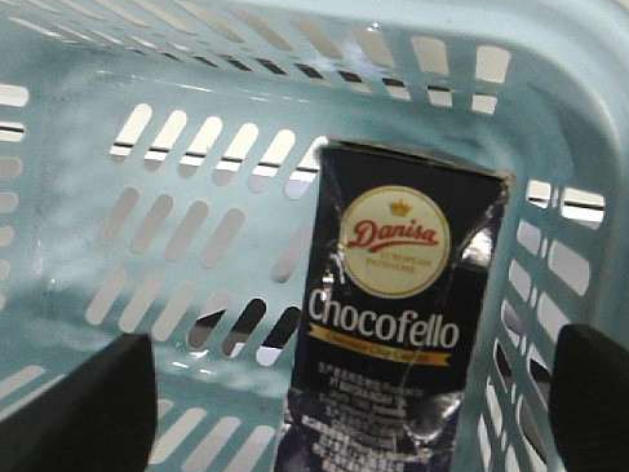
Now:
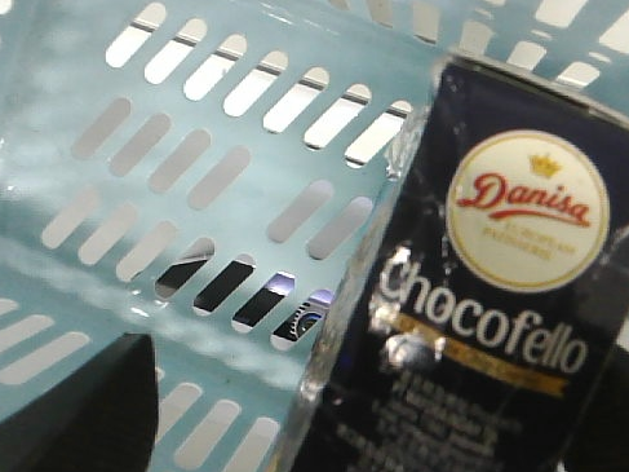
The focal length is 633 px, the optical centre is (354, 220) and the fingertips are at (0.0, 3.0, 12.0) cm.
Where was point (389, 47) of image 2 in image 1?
[338, 101]
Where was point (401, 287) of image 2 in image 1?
[322, 310]
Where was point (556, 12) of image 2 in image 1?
[436, 66]
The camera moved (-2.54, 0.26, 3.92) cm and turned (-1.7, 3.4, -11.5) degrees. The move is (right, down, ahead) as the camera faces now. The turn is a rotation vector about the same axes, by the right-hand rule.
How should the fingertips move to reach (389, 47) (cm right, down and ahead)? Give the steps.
Match in image 1: (338, 101)
Lens distortion: small
Without the rotation = (338, 101) rotated by (1.7, -3.4, 11.5) degrees = (327, 77)
Shift in x = 327 - 389 = -62 px
Pixels from centre = 327 - 354 = -27 px
Depth = (focal length * move right - pixels from centre * move ahead) / shift = (633 * (-2.54) - (-27) * 3.92) / (-62) = (-1607.82 - (-105.84)) / (-62) = -1501.98 / (-62) = 24.2 cm
Right of the camera = (x - centre x) * depth / focal length = (389 - 354) * 24.2 / 633 = 1.3 cm
Down from the camera = (y - centre y) * depth / focal length = (47 - 220) * 24.2 / 633 = -6.6 cm
Offset = (right, down, depth) - fingertips = (1.3, -6.6, 24.2) - (0.0, 3.0, 12.0) = (1.3, -9.6, 12.2) cm
Would closing now pinch that exact spot? no
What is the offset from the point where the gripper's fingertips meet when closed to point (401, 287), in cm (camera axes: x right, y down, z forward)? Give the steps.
Match in image 1: (322, 310)
Lens distortion: small
Without the rotation = (322, 310) rotated by (1.7, -3.4, 11.5) degrees = (269, 280)
Shift in x = 269 - 401 = -132 px
Pixels from centre = 269 - 354 = -85 px
Depth = (focal length * move right - pixels from centre * move ahead) / shift = (633 * (-2.54) - (-85) * 3.92) / (-132) = (-1607.82 - (-333.2)) / (-132) = -1274.62 / (-132) = 9.7 cm
Right of the camera = (x - centre x) * depth / focal length = (401 - 354) * 9.7 / 633 = 0.7 cm
Down from the camera = (y - centre y) * depth / focal length = (287 - 220) * 9.7 / 633 = 1.0 cm
Offset = (right, down, depth) - fingertips = (0.7, 1.0, 9.7) - (0.0, 3.0, 12.0) = (0.7, -2.0, -2.3) cm
Would closing now pinch that exact spot? no
